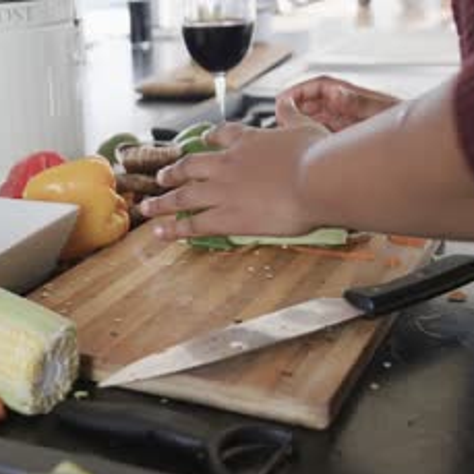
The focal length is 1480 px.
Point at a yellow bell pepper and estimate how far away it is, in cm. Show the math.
Location: (87, 197)
Endpoints: (56, 166), (112, 241)
Span in the image = √((112 − 56)² + (241 − 166)²) = 94 px
Real span ≈ 8.5 cm
Distance = focal length × real span / span in the image = 1480 × 8.5 / 94 = 133.8 cm
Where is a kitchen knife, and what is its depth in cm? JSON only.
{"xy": [305, 317], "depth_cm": 113.8}
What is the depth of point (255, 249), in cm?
132.6
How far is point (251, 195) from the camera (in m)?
1.059
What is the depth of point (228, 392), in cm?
105.7
